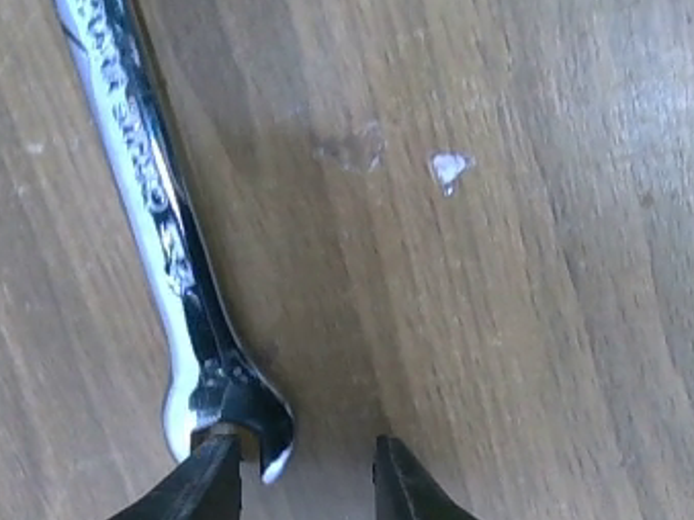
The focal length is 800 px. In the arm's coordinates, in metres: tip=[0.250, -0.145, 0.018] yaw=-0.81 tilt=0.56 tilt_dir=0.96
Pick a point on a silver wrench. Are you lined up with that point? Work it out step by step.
Silver wrench: at (220, 394)
Going straight down, the gripper lands at: (305, 447)
Error right in the picture: about -0.014 m
Error up in the picture: about 0.012 m
Picture right, in the arm's axes = (cos(yaw), sin(yaw)) = (cos(-0.81), sin(-0.81)) = (0.689, -0.724)
Picture up, in the arm's axes = (-sin(yaw), cos(yaw)) = (0.724, 0.689)
Move = error right * picture right + error up * picture up = -0.014 * (0.689, -0.724) + 0.012 * (0.724, 0.689) = (-0.001, 0.018) m
Target = tip + move = (0.250, -0.145) + (-0.001, 0.018) = (0.249, -0.127) m
Distance to move = sqrt((-0.001)^2 + 0.018^2) = 0.018 m
Lined up (within 0.02 m)? 0.018 < 0.02, so yes
